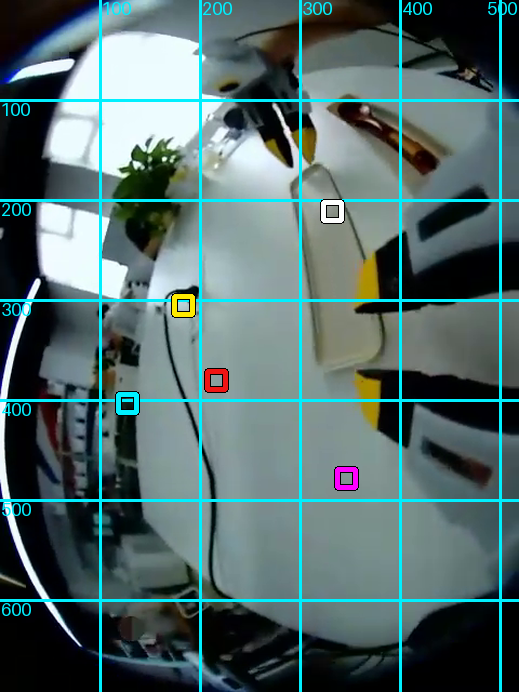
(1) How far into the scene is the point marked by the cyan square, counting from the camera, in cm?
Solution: approximately 251.9 cm
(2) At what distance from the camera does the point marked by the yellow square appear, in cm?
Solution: approximately 47.3 cm
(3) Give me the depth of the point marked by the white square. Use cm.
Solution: approximately 18.2 cm
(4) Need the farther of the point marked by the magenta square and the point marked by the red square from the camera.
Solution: the point marked by the red square
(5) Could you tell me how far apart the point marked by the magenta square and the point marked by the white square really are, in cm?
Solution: approximately 22.5 cm
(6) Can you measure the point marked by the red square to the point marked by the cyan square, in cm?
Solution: approximately 286.6 cm
